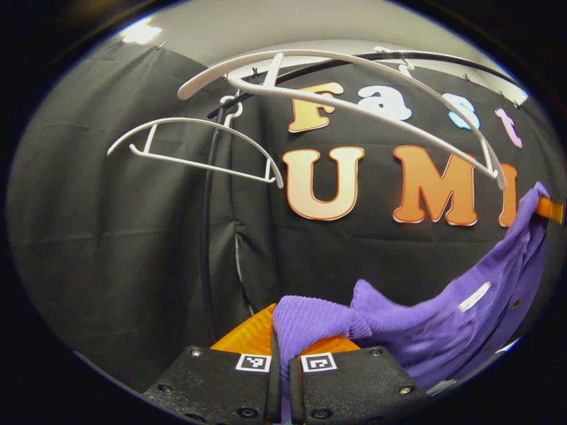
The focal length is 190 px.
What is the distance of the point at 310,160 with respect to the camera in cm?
68.0

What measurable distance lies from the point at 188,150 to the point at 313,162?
48.8cm

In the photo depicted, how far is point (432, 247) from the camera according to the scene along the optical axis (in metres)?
0.484

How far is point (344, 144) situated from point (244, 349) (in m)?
0.703

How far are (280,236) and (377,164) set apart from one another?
475 millimetres

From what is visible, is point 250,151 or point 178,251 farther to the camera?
point 250,151

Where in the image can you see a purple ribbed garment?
[429, 321]

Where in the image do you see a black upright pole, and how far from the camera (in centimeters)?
(205,235), 30.5 centimeters

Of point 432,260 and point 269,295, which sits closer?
point 432,260

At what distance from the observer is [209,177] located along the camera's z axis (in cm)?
31.1

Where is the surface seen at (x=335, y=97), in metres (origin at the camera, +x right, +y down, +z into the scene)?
(0.219, -0.555, 0.641)

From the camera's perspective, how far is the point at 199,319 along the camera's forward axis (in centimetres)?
55.0

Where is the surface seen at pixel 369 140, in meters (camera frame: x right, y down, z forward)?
(0.307, -0.294, 0.584)

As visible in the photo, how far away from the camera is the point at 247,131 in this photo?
81.4cm

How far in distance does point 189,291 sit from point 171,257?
0.154 meters

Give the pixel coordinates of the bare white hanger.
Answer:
(358, 106)

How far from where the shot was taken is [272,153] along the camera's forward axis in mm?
752

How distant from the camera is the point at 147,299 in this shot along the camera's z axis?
405 millimetres

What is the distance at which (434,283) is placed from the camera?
0.466 m
